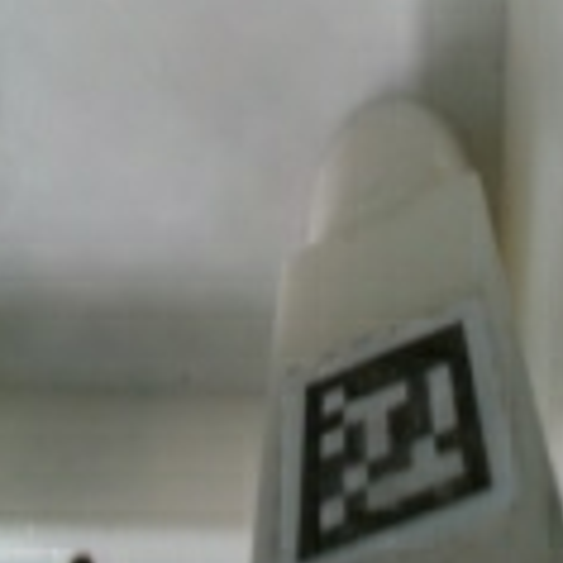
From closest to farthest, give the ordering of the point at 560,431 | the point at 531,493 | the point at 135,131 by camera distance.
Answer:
1. the point at 531,493
2. the point at 560,431
3. the point at 135,131

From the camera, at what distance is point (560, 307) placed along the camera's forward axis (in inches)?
4.51

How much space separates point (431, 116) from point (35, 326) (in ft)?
0.258

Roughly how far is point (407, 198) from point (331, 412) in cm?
3.5

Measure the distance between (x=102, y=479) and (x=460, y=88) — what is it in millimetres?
76

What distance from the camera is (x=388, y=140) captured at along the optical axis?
0.128 m

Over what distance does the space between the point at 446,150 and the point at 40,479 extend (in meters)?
0.080

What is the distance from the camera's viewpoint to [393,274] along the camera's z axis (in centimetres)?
10.5

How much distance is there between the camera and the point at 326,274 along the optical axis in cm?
11.0

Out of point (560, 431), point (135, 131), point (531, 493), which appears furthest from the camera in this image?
point (135, 131)

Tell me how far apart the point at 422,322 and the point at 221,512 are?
0.173ft

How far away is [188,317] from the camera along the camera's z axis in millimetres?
148

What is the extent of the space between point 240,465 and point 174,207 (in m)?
0.030

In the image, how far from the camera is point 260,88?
13.7cm

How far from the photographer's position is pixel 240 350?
0.148 metres

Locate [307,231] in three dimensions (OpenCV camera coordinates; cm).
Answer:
(0.5, -0.5, 14.1)

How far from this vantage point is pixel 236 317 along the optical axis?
0.147 metres

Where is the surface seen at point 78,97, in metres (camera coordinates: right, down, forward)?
(-0.036, -0.019, 0.140)

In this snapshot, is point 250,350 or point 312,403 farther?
point 250,350

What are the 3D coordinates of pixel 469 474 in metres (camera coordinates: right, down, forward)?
(0.020, 0.011, 0.078)

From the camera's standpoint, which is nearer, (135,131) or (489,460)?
(489,460)

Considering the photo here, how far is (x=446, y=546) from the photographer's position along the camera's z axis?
73 mm

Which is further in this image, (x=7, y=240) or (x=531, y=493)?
(x=7, y=240)
